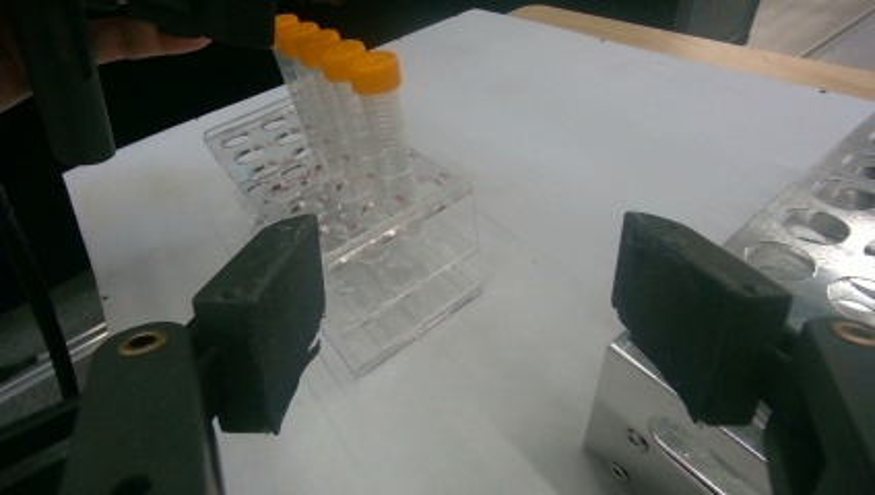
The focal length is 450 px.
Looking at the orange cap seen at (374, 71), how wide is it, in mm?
Just about 20 mm.
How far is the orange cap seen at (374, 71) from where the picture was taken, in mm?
Maybe 176 mm.
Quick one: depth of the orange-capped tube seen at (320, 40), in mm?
207 mm, roughly.
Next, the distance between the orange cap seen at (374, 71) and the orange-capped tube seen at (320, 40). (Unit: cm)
They're about 5.0 cm apart.
